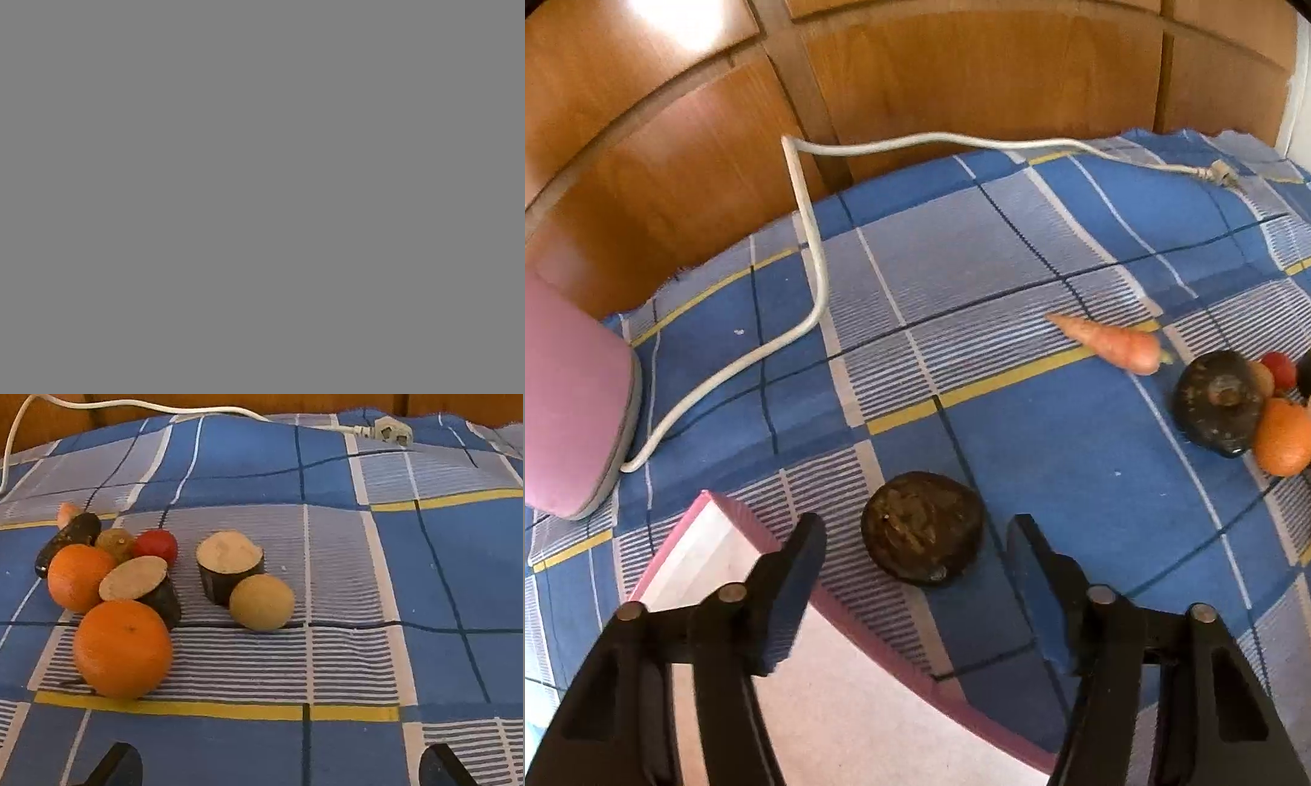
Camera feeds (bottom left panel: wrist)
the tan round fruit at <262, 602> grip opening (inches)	1
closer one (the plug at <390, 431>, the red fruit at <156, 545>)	red fruit
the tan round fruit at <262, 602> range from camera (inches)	6
